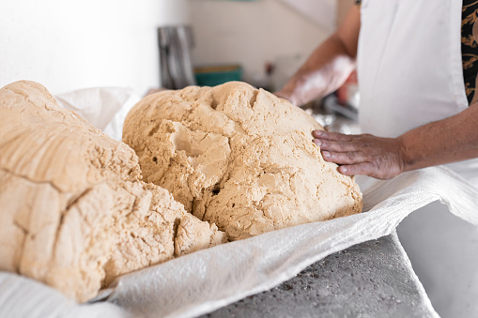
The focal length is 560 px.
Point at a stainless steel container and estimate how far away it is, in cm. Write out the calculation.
Pixel: (176, 56)
Endpoints: (174, 26), (177, 88)
Span in pixels = sqrt((177 - 174)^2 + (88 - 26)^2) = 62 px
Actual span ≈ 23.9 cm
Distance from the camera = focal length * actual span / span in pixels = 560 * 23.9 / 62 = 215.9 cm
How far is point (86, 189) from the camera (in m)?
0.71
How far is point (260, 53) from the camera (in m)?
3.02
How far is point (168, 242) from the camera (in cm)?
75.9
